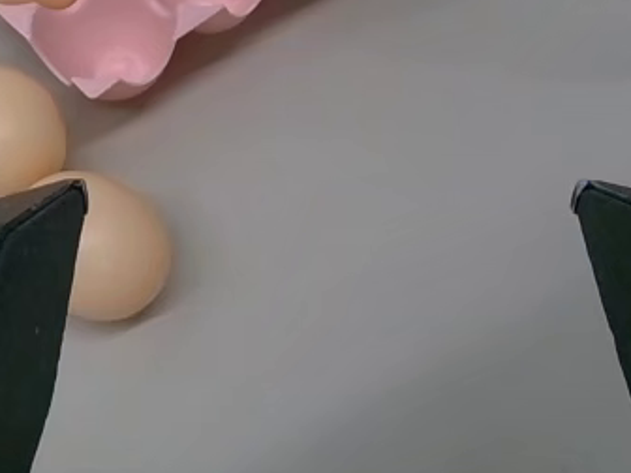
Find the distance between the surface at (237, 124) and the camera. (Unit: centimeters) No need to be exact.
26 centimeters
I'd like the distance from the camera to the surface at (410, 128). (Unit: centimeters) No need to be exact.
26 centimeters
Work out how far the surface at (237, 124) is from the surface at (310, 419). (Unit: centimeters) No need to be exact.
11 centimeters
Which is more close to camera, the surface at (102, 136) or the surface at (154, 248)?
the surface at (154, 248)
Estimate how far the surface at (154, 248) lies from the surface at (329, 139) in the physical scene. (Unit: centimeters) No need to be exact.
8 centimeters
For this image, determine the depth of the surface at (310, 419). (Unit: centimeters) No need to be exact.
20 centimeters
